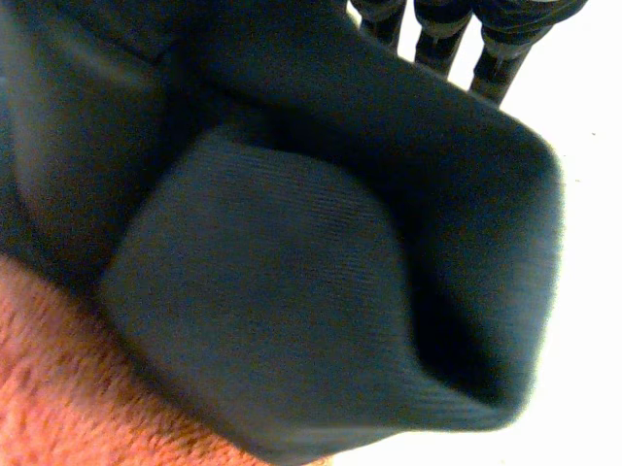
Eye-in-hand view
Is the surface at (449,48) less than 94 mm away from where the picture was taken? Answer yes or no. no
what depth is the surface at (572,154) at 513 mm
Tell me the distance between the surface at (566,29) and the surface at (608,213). 272 mm
